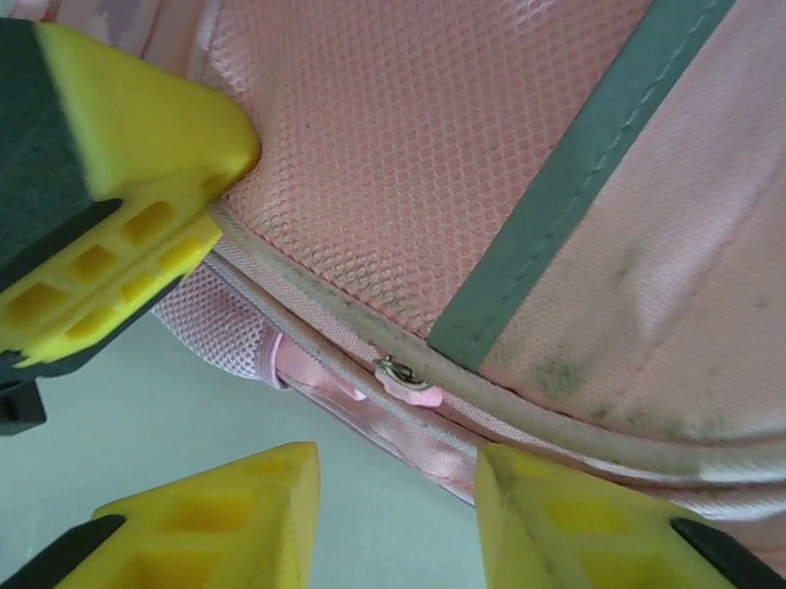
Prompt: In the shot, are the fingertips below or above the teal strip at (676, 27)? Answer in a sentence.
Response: The fingertips appear below the teal strip at (676, 27) in the shot.

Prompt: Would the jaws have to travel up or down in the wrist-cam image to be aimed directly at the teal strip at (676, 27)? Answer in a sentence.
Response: In image space, the end effector points at the teal strip after moving up.

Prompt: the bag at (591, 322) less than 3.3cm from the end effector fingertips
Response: No.

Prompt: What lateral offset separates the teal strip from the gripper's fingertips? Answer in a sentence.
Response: Relative to the jaws, the side-to-side position of the teal strip is 4cm right.

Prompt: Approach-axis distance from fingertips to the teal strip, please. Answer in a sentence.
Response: In the gripper's forward direction, the gap from the tips to the teal strip measures 2cm.

